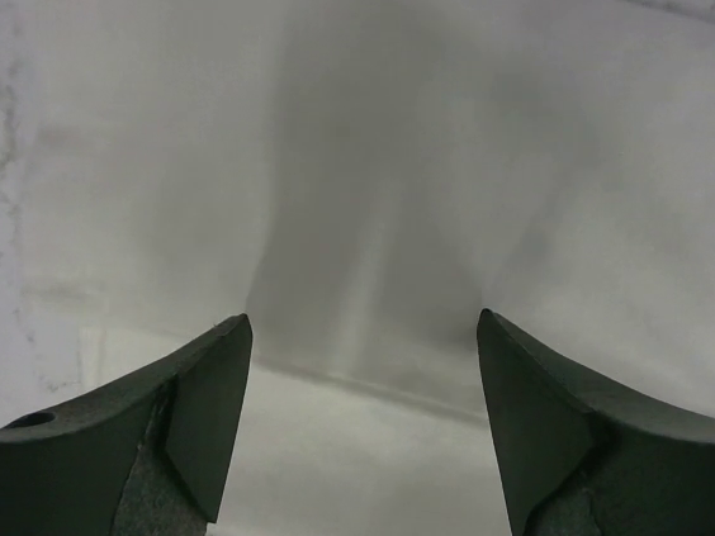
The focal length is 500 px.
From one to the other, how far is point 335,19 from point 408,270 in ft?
0.245

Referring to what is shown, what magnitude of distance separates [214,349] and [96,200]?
82 mm

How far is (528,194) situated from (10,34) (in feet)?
0.511

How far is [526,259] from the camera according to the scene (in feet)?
0.490

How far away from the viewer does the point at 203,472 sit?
0.352 ft

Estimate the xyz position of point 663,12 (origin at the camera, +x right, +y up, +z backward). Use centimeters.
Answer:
(7.4, 6.2, -11.6)

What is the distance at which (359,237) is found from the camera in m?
0.155

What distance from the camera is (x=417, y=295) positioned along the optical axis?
0.161 m

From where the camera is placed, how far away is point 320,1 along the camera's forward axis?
127mm

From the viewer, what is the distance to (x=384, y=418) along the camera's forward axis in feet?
0.608

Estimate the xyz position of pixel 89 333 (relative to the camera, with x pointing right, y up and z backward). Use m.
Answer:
(-0.102, -0.025, -0.189)

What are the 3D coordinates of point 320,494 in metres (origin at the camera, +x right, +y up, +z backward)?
(-0.016, -0.096, -0.209)

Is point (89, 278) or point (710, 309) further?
point (89, 278)

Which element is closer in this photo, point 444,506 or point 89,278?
point 89,278

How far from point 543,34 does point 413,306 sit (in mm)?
86

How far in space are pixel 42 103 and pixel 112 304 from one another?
7.1 cm

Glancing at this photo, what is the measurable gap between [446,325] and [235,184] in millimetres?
81

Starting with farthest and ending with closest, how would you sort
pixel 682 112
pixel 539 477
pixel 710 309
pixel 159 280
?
pixel 159 280 → pixel 710 309 → pixel 682 112 → pixel 539 477

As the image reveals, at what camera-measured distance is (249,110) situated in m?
0.142

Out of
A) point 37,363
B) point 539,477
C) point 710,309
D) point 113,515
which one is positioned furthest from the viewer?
point 37,363

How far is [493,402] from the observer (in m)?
0.130

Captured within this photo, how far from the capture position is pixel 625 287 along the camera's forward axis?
0.487 feet
